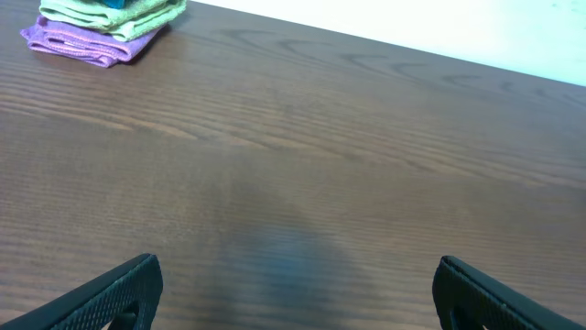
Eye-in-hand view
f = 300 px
Estimate the vertical offset, in the tool frame, from the end-effector axis to the cloth at pixel x=58, y=38. (Unit: meters) Use signs: + is down.
-0.055
tcp to the cloth at pixel x=58, y=38 along the approach axis, how far
(Unit: meters)
0.291
How far across, left or right, is the cloth at pixel x=58, y=38 from the jaws (meters)? Positive means right.
-0.268
